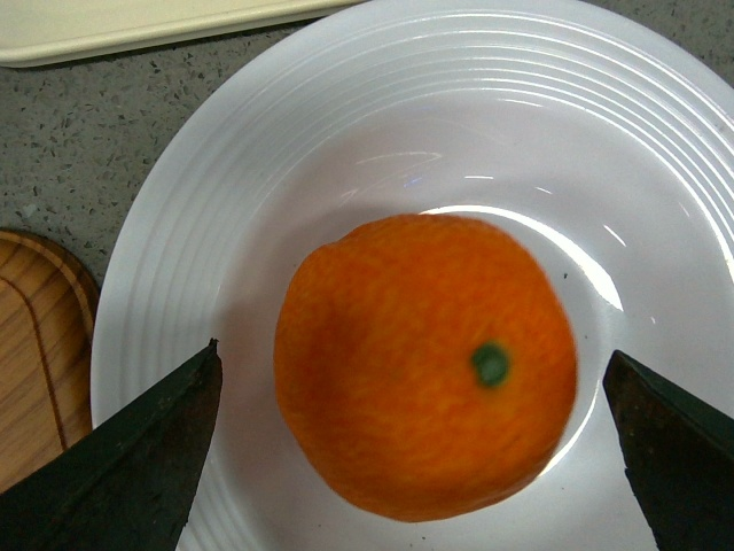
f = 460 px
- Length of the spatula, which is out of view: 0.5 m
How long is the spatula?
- 0.5 m
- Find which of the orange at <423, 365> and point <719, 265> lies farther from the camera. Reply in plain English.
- Point <719, 265> lies farther out.
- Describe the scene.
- An orange citrus fruit with a small green stem spot sits on a white plate with ridged rings, between two dark gripper fingers. A brown wood-grain item is at the left and a cream-coloured tray-like item is at the top left. Everything rests on a speckled grey surface.
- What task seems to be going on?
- Picking up or placing a fruit
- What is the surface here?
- A speckled grey countertop
